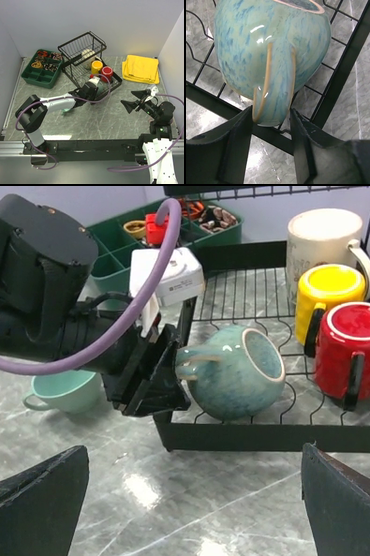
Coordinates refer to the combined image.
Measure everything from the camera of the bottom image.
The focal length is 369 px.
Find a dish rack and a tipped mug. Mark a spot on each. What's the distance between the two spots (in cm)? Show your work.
Dish rack: at (283, 437), depth ≈ 40.8 cm
Tipped mug: at (236, 373), depth ≈ 38.9 cm
Gap in the image plane ≈ 8.7 cm
Depth gap = 40.8 − 38.9 = 1.9 cm
Distance = √(gap in the image plane² + depth gap²) = √(8.7² + 1.9²) = 8.9 cm
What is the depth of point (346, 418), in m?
0.459
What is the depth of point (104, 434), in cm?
50.1
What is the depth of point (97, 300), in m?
0.315
